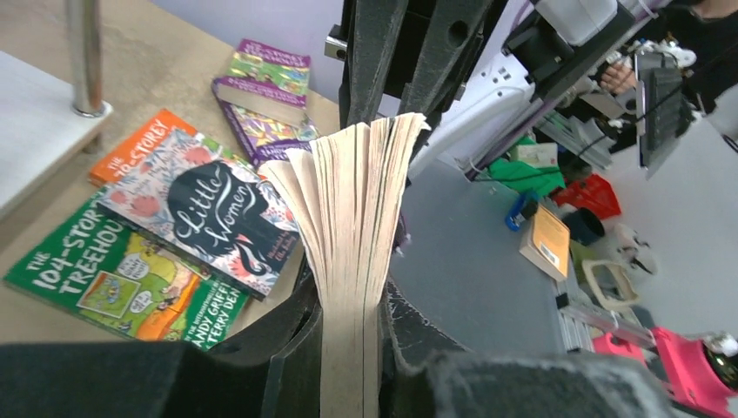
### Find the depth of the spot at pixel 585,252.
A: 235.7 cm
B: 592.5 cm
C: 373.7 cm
A

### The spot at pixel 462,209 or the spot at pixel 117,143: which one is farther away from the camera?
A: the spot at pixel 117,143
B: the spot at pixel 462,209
B

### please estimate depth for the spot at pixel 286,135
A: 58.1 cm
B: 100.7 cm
A

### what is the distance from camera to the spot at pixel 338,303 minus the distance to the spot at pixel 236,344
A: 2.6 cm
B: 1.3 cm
A

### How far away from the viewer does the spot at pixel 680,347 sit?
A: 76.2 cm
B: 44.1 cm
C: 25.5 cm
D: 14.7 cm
A

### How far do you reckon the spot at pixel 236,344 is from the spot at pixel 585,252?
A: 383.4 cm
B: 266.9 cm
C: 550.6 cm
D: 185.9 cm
B

